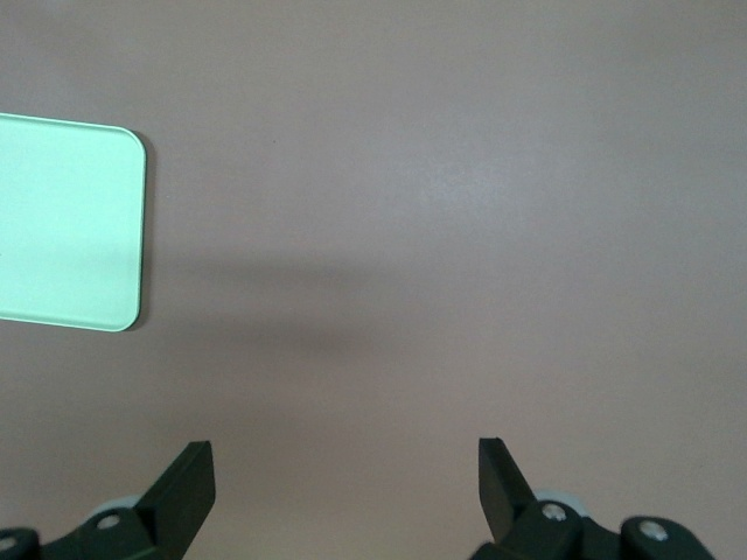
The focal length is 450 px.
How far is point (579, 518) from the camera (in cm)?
10.2
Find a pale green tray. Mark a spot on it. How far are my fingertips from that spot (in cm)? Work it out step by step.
Where the fingertips would meet: at (346, 446), depth ≈ 16.4 cm
Pale green tray: at (71, 175), depth ≈ 57.7 cm
Ahead = object depth - fingertip depth = 57.7 - 16.4 = 41.3 cm
Right of the fingertips ≈ -38.2 cm
Down from the fingertips ≈ -19.7 cm
Distance = √(ahead² + right² + down²) = √(41.3² + (-38.2)² + (-19.7)²) = 59.6 cm
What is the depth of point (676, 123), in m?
0.56
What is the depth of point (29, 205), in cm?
58.3
